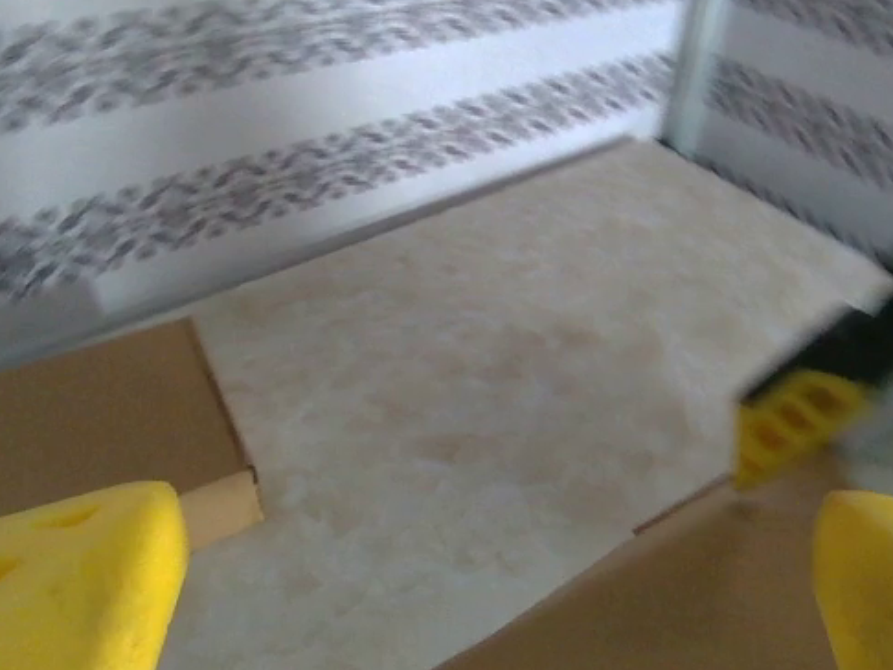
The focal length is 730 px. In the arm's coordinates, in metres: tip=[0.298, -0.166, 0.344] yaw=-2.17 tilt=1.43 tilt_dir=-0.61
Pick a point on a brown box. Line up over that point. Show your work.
Brown box: at (124, 410)
Spot straight below the gripper: below the picture
Offset right in the picture ≈ -0.213 m
Offset up in the picture ≈ 0.264 m
Picture right, in the arm's axes = (cos(yaw), sin(yaw)) = (cos(-2.17), sin(-2.17)) = (-0.564, -0.826)
Picture up, in the arm's axes = (-sin(yaw), cos(yaw)) = (0.826, -0.564)
Move = offset right × picture right + offset up × picture up = -0.213 × (-0.564, -0.826) + 0.264 × (0.826, -0.564) = (0.338, 0.027) m
Goal = tip + move = (0.298, -0.166) + (0.338, 0.027) = (0.636, -0.139) m
Length of the move = √(0.338² + 0.027²) = 0.339 m
Lined up to begin with (within 0.02 m)? 0.339 ≥ 0.02, so no
